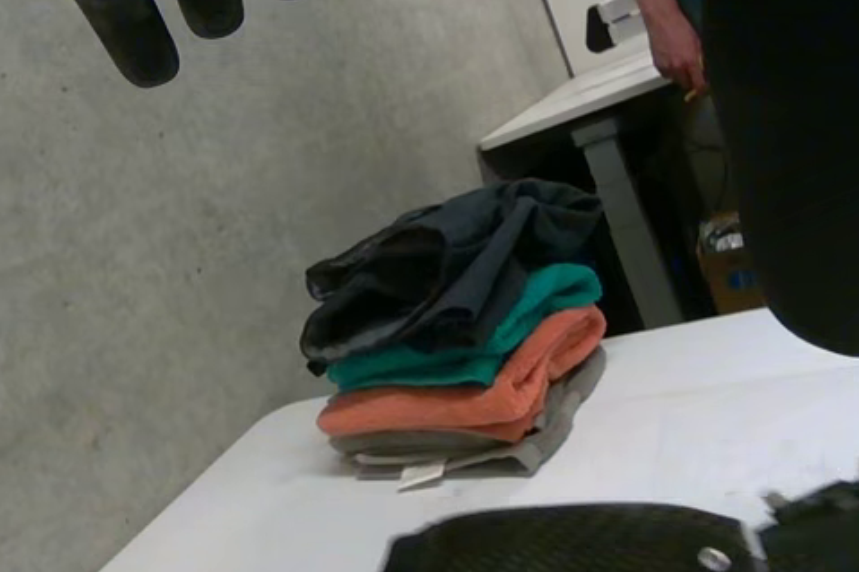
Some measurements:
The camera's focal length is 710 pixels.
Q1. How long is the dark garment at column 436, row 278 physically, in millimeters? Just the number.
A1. 267

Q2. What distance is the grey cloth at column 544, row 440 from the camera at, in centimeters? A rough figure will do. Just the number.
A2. 55

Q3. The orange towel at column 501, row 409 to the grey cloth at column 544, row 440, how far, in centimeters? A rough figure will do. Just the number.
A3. 6

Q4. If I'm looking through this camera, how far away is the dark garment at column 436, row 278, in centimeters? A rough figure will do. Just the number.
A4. 55

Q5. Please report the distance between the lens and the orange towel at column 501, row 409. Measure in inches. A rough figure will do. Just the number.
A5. 20

